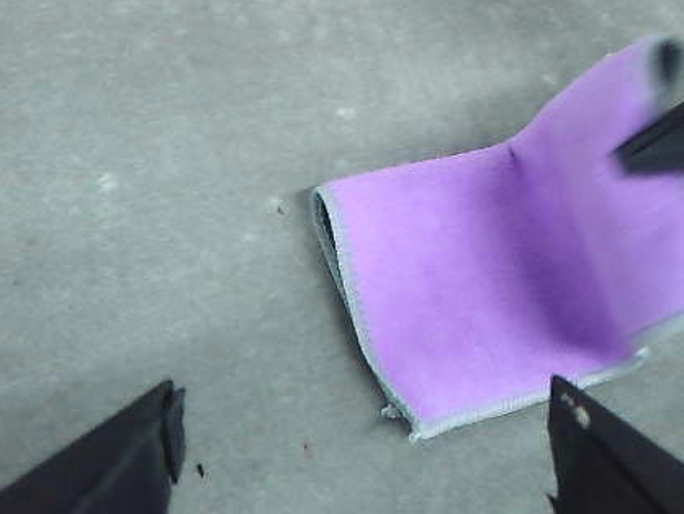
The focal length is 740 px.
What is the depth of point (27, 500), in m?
0.087
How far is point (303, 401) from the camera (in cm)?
32.3
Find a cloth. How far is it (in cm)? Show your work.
Position in the image: (498, 267)
Edges: (496, 146), (601, 379)
Apparent size = sqrt((601 - 496)^2 + (379 - 146)^2) = 256 px
Physical size: about 12.4 cm
Depth = focal length * physical size / apparent size = 740 * 12.4 / 256 = 35.8 cm
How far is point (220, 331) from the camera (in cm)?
32.9
